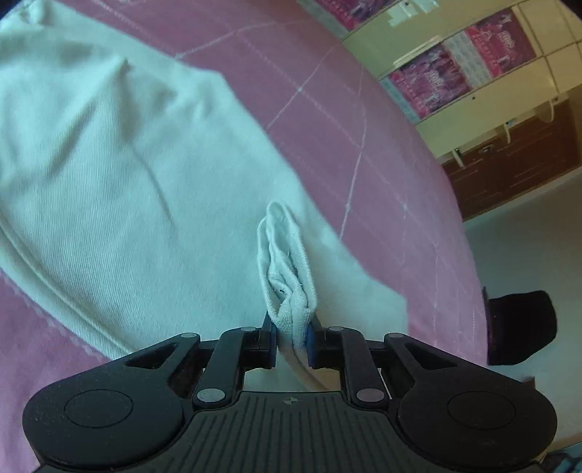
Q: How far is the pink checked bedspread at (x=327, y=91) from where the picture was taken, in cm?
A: 45.3
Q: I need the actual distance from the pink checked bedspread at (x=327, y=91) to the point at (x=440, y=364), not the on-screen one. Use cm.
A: 51.2
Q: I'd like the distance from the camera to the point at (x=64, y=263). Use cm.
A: 11.3
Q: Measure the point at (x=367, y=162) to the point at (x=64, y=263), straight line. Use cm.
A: 45.8
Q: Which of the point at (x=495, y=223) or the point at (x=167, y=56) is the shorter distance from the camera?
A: point at (x=167, y=56)
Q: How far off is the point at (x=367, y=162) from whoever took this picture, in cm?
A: 45.1
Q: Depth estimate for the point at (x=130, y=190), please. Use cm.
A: 15.4
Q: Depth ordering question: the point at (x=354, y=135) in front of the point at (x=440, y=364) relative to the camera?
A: No
